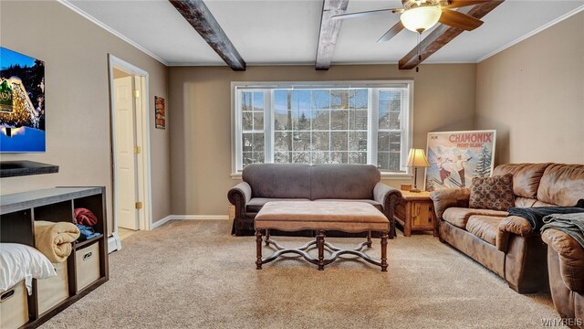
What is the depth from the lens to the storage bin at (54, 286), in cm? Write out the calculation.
Edges: (66, 262), (39, 317)
Actual size across the view ≈ 40.6 cm
Size in the image = √((66 - 39)² + (317 - 262)²) = 61 px
Focal length ≈ 290 px
Distance from the camera = focal length · actual size / size in the image = 290 · 40.6 / 61 = 193.0 cm
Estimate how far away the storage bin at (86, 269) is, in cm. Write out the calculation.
Edges: (98, 242), (78, 291)
Actual size across the view ≈ 41.1 cm
Size in the image = √((98 - 78)² + (291 - 242)²) = 53 px
Distance from the camera = focal length · actual size / size in the image = 290 · 41.1 / 53 = 224.9 cm
